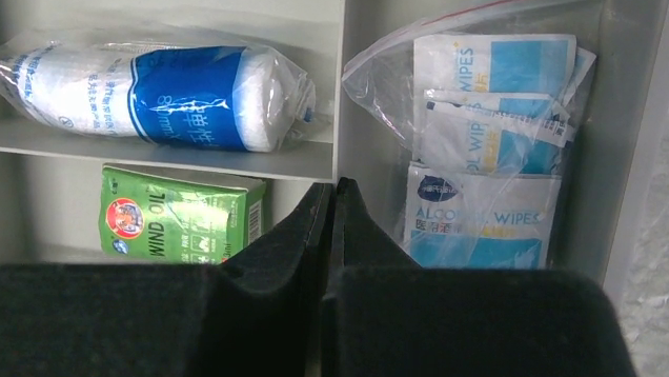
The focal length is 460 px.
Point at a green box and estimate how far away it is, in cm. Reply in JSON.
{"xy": [179, 215], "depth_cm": 15.9}
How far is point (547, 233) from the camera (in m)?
0.156
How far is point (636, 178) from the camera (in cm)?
13.0
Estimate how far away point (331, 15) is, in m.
0.158
